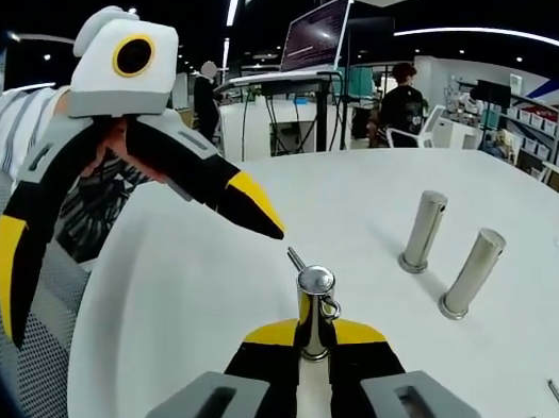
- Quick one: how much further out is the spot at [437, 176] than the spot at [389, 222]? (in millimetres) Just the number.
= 126
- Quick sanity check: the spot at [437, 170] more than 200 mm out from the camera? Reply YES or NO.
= YES
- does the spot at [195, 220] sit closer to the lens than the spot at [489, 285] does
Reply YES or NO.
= NO
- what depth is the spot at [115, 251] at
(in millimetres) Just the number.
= 196
